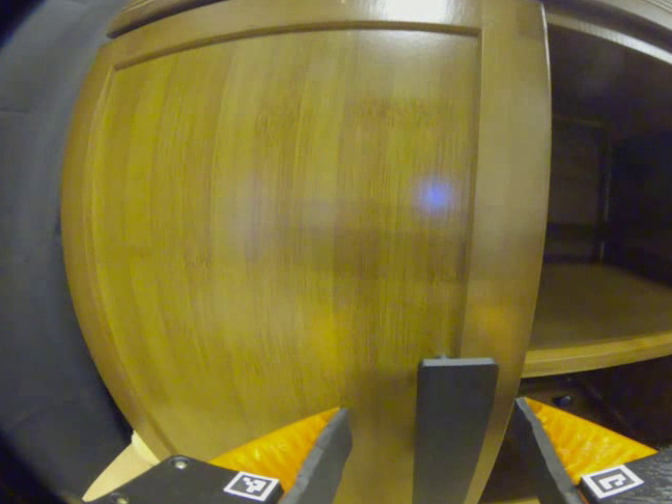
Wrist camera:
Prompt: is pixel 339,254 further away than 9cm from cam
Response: Yes

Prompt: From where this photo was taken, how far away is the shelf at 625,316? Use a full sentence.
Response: The estimated depth of the shelf at 625,316 from the camera is 19.1cm.

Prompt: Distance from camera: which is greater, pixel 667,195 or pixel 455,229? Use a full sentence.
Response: For pixel 667,195 versus pixel 455,229, the deeper object is pixel 667,195.

